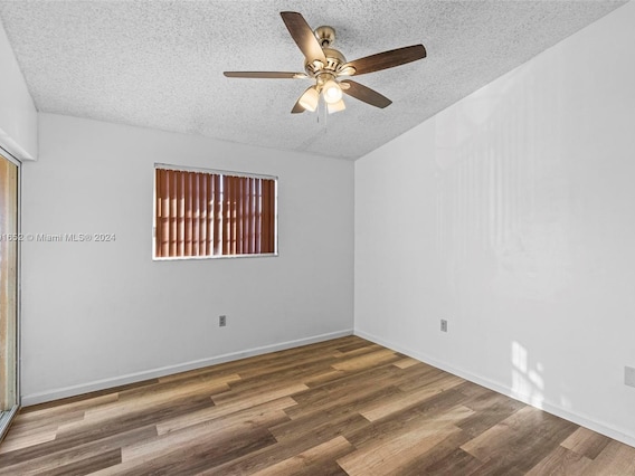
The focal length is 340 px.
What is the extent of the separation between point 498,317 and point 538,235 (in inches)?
32.0

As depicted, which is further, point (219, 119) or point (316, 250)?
point (316, 250)

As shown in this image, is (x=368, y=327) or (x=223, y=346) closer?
(x=223, y=346)

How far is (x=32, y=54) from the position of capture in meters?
2.23

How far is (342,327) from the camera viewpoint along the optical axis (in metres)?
4.54

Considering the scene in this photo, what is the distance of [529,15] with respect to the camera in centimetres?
225

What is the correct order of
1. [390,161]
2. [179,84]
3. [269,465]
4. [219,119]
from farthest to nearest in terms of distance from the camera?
[390,161] > [219,119] > [179,84] > [269,465]

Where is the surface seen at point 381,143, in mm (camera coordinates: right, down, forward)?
(791, -1152, 4102)

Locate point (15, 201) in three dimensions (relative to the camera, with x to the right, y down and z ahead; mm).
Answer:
(-2347, -282, 2724)

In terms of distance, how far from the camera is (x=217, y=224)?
368 cm

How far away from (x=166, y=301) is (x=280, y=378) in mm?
1344

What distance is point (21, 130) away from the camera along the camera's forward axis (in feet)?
7.73

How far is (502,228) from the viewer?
115 inches

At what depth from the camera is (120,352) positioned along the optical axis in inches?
125

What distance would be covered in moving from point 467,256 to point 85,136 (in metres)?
3.63

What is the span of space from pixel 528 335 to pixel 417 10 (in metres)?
2.59

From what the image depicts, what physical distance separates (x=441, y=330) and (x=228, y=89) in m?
3.03

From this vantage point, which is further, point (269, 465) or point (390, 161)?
point (390, 161)

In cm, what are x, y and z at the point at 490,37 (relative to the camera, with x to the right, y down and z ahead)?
(127, -147, 243)

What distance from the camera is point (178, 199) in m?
3.45

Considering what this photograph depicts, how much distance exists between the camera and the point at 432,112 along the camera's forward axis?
3444 mm

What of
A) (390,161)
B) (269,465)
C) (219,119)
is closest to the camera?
(269,465)

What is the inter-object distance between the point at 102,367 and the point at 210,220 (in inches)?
64.6
